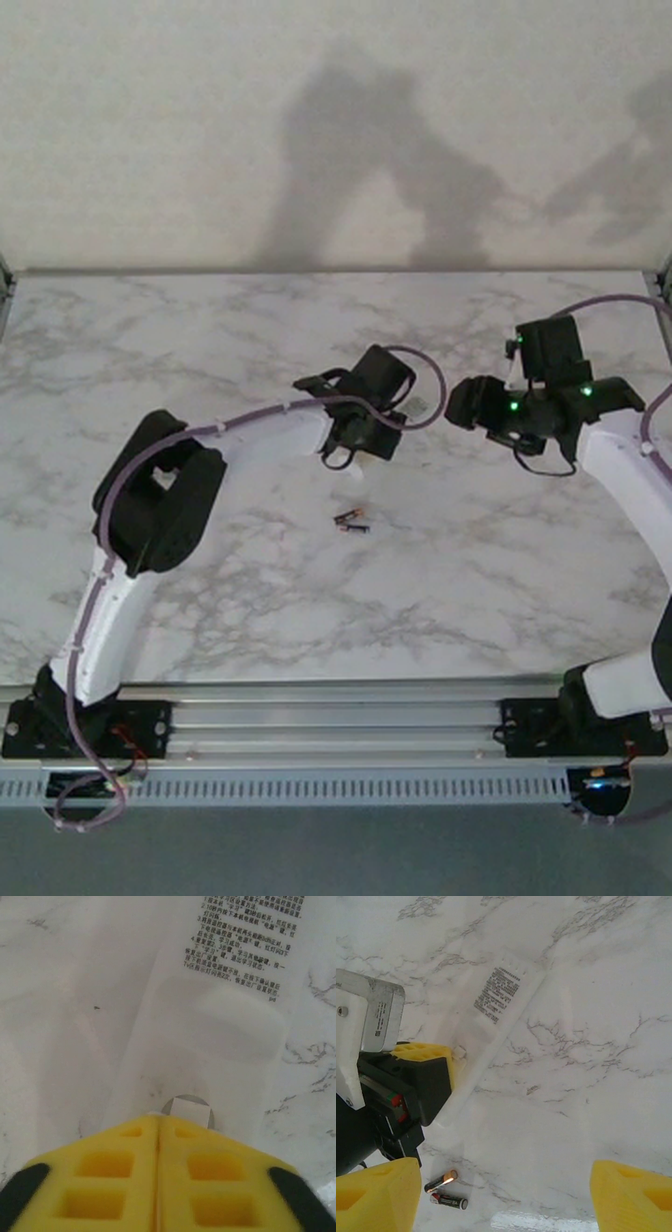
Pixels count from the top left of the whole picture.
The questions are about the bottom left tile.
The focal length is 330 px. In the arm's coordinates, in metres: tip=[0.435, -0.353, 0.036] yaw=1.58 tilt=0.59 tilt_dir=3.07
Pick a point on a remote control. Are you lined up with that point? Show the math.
Remote control: at (237, 983)
Going straight down, the gripper lands at: (156, 1118)
Gap right in the picture ~ 0.022 m
Gap up in the picture ~ 0.045 m
Picture right, in the arm's axes = (cos(yaw), sin(yaw)) = (cos(1.58), sin(1.58)) = (-0.009, 1.000)
Picture up, in the arm's axes = (-sin(yaw), cos(yaw)) = (-1.000, -0.009)
Move = gap right * picture right + gap up * picture up = 0.022 * (-0.009, 1.000) + 0.045 * (-1.000, -0.009) = (-0.045, 0.022) m
New position = tip + move = (0.435, -0.353) + (-0.045, 0.022) = (0.390, -0.331) m
Distance to move = sqrt((-0.045)**2 + 0.022**2) = 0.050 m
Lined up (within 0.02 m)? 0.050 >= 0.02, so no
